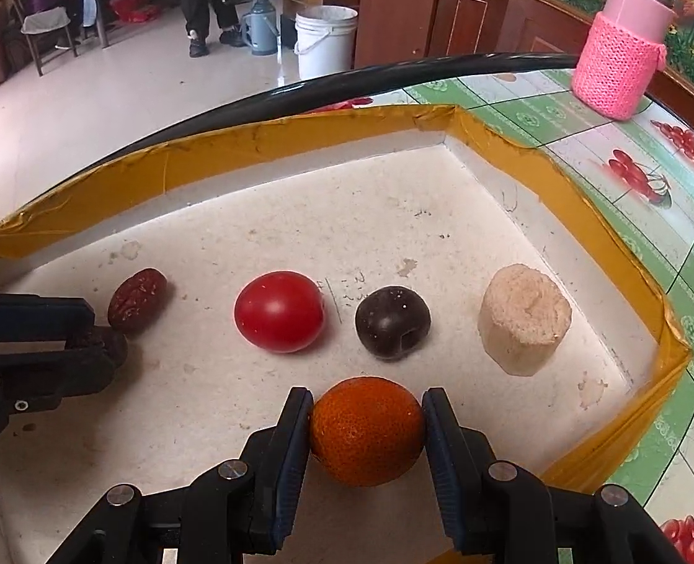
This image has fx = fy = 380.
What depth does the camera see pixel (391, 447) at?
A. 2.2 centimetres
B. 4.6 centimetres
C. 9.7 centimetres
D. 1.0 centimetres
C. 9.7 centimetres

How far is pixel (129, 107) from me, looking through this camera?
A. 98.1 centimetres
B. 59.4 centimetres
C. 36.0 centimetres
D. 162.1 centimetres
D. 162.1 centimetres

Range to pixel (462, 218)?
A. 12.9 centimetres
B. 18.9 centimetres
B. 18.9 centimetres

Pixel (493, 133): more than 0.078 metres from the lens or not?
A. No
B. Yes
B. Yes

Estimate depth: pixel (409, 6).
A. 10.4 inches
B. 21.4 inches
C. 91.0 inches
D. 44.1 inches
D. 44.1 inches

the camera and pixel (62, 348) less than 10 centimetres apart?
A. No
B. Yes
A. No

